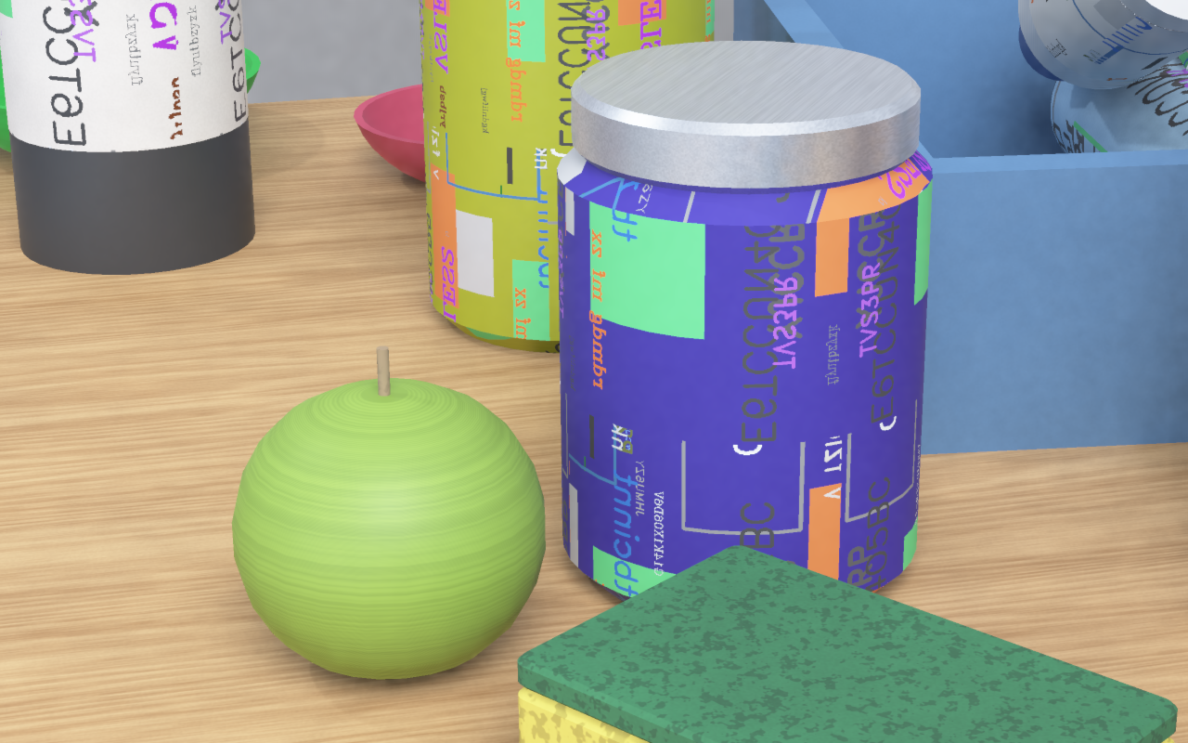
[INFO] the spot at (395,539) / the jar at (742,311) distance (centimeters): 9
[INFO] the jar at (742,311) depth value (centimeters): 50
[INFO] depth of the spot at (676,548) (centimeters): 52
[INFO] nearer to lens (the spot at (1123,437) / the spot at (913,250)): spot at (913,250)
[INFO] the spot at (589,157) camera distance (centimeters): 51
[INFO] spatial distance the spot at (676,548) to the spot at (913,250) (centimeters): 8
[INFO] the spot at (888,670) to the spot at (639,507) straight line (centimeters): 9
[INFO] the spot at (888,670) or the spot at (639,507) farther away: spot at (639,507)
